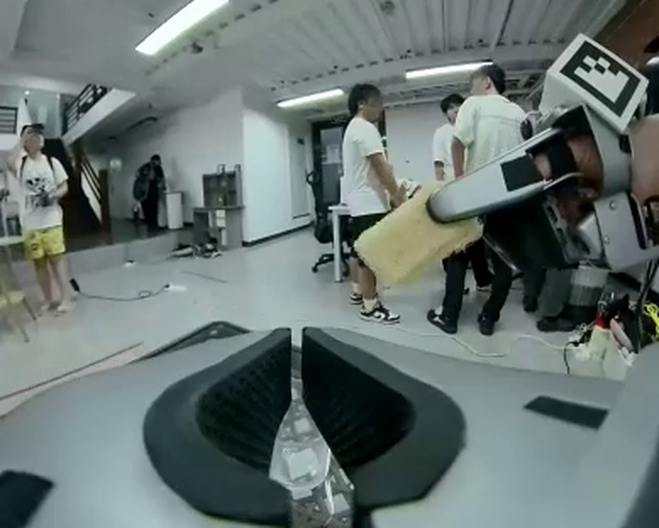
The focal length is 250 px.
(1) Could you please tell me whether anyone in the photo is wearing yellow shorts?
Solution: Yes, the person on the left.
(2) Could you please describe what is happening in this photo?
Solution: A gripper with black jaws is in the foreground, holding something clear and shiny, while another robotic gripper on the right holds a yellow, sponge-like block. Behind them, several people are standing around a large indoor room with white walls and ceiling lights.
(3) Please report the distance between the lens and the spot at (x=215, y=302).
Solution: The spot at (x=215, y=302) sits about 7.1ft away.
(4) Estimate the camera's range to the spot at (x=326, y=134).
Solution: Close to 16.5ft.
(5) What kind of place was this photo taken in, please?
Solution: It was taken in a large indoor workspace with a pale floor and white walls.
(6) The spot at (x=224, y=27) and the sponge at (x=412, y=237): which of them is farther from the lens?
Solution: The spot at (x=224, y=27) is farther.
(7) Let me know the depth of the spot at (x=114, y=236).
Solution: Its depth is about 11.0ft.
